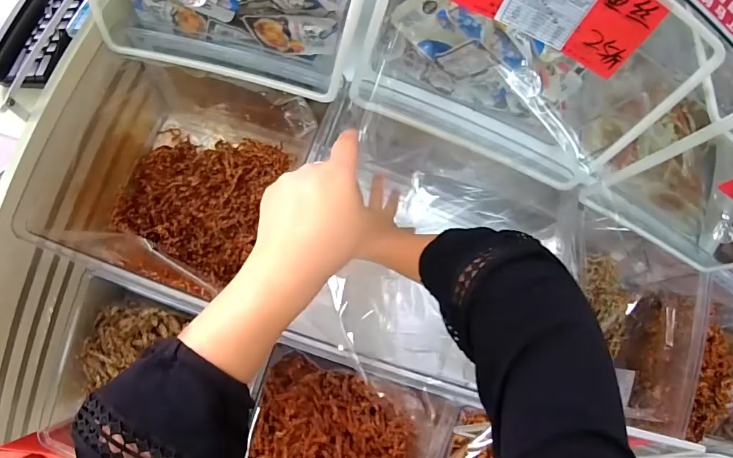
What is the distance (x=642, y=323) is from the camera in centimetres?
66.9

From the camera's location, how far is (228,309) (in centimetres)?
25.1

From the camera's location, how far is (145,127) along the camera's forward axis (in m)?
0.627

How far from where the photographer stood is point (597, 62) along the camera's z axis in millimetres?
338

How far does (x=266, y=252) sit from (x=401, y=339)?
31.7 centimetres

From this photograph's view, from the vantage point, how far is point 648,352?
644mm

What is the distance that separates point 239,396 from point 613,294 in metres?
0.676

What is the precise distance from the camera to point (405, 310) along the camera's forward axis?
56.3cm

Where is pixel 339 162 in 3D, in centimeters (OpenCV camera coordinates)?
(-1.8, -4.6, 30.4)

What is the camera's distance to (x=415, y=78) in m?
0.521

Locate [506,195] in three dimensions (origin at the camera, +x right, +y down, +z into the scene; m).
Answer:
(0.190, -0.049, 0.590)

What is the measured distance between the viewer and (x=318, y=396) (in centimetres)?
65.6

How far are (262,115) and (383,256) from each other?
26.9 centimetres

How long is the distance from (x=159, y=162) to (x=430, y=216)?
1.363ft

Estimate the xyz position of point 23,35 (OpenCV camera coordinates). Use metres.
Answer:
(-0.323, -0.207, 0.316)

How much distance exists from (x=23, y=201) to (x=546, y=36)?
535mm

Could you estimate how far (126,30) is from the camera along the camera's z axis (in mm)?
474
